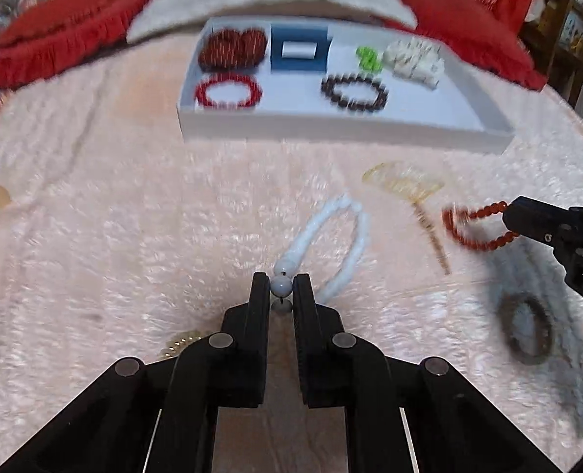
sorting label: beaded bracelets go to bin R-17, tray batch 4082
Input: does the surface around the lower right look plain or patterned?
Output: it looks patterned, with a mottled pale and brownish design.
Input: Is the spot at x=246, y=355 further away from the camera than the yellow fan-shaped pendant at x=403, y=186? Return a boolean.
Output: false
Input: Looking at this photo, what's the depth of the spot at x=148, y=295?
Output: Maybe 16.5 cm.
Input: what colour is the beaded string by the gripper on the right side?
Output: it's a reddish orange.
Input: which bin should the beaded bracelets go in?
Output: bin R-17
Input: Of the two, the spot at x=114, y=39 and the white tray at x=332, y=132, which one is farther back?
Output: The spot at x=114, y=39 is deeper.
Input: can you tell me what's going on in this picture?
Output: a black gripper is reaching over a pale, cloth-like surface towards a light beaded loop. beyond it there's a white tray with compartments holding bracelets and other small items, and another black gripper at the right is by a string of beads. there's something red along the back edge.
